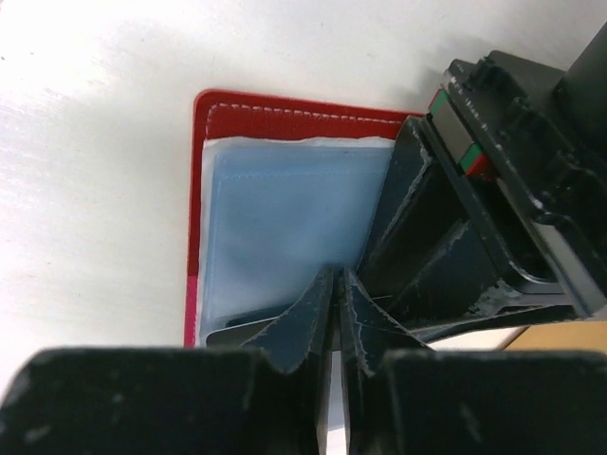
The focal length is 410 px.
depth from camera for the white table near column 82, row 190
A. 11.4cm B. 18.8cm
A.
How far is pixel column 268, row 136 from where the picture was taken?
A. 5.8cm B. 12.3cm
B.
What's the distance to the card holder near column 225, row 108 from the camera position?
A. 11.5cm B. 5.9cm
A.
If I'm looking through this camera, how far away is pixel column 136, row 84?
A. 10.5cm B. 5.6cm
A.
distance camera pixel column 2, row 143
A. 4.3cm B. 6.6cm C. 10.3cm D. 2.8cm
C.
